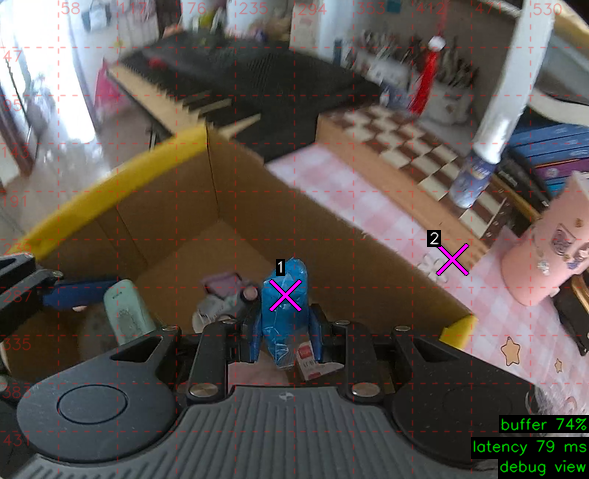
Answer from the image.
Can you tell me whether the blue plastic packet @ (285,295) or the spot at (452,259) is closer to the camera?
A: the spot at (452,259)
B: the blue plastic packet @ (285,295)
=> B
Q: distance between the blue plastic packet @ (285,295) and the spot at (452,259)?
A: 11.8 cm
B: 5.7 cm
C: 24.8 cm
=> C
